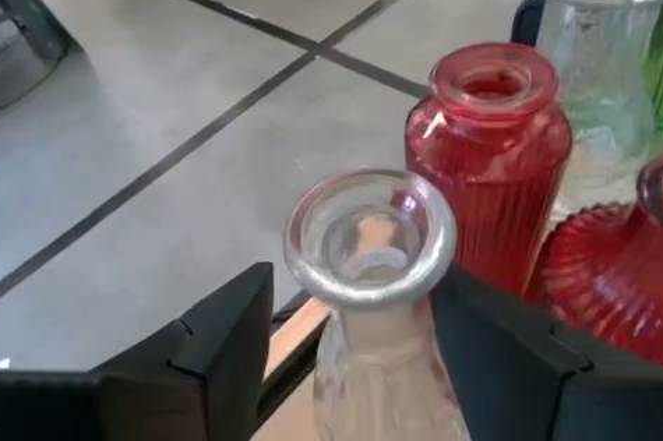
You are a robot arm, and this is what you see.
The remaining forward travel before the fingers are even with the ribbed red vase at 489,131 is 29 mm.
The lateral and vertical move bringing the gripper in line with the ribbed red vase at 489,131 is 38 mm right and 32 mm up.
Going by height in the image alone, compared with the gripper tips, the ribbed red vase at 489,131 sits higher.
